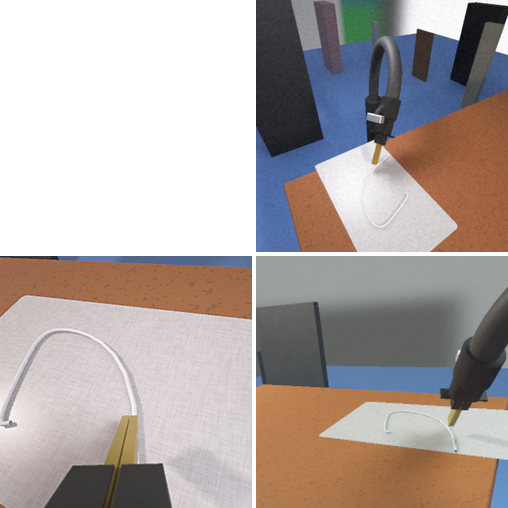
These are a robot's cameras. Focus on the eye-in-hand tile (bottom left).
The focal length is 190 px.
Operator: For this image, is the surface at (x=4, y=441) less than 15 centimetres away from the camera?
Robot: Nope
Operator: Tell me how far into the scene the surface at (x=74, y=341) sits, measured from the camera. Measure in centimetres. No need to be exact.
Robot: The camera is 26 centimetres from the surface at (x=74, y=341).
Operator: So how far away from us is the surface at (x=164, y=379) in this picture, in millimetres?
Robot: Roughly 190 millimetres.
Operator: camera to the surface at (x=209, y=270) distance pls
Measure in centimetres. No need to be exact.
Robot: Depth: 28 centimetres.
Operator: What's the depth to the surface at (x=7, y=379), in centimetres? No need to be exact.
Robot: Depth: 24 centimetres.
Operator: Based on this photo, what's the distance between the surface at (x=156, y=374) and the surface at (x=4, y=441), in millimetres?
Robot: They're about 167 millimetres apart.
